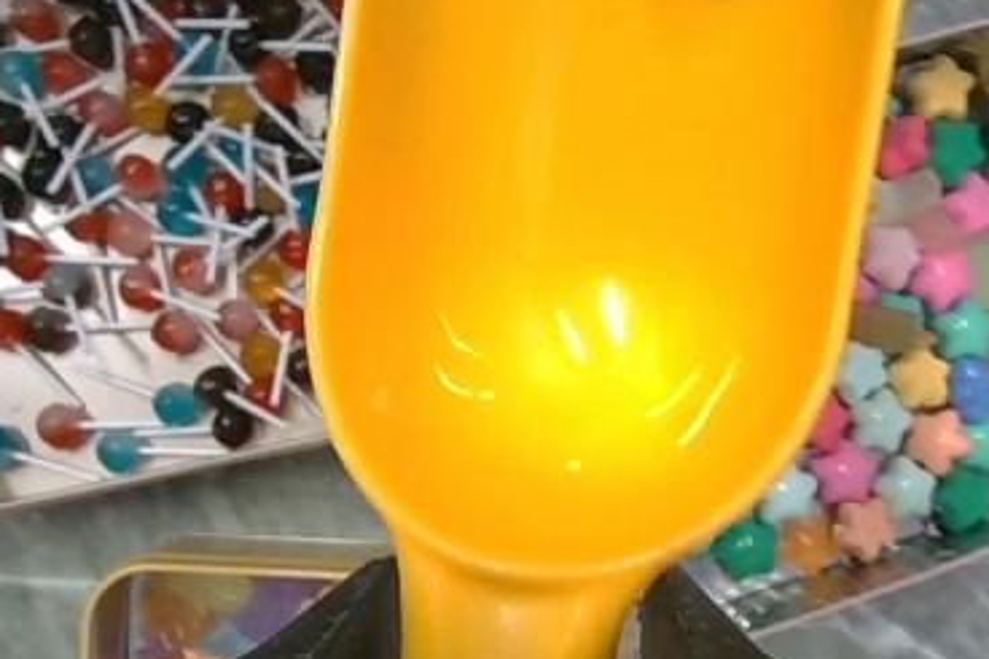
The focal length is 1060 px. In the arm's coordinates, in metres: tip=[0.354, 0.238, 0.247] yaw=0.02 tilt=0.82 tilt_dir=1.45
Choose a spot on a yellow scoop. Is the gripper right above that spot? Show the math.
Yellow scoop: at (606, 135)
Going straight down, the gripper lands at: (520, 586)
Offset right in the picture ~ 0.008 m
Offset up in the picture ~ 0.058 m
Picture right, in the arm's axes = (cos(yaw), sin(yaw)) = (cos(0.02), sin(0.02)) = (1.000, 0.020)
Picture up, in the arm's axes = (-sin(yaw), cos(yaw)) = (-0.020, 1.000)
Move = offset right * picture right + offset up * picture up = 0.008 * (1.000, 0.020) + 0.058 * (-0.020, 1.000) = (0.007, 0.058) m
Goal = tip + move = (0.354, 0.238) + (0.007, 0.058) = (0.361, 0.296) m
Distance to move = sqrt(0.007**2 + 0.058**2) = 0.058 m
Lined up (within 0.02 m)? 0.058 >= 0.02, so no
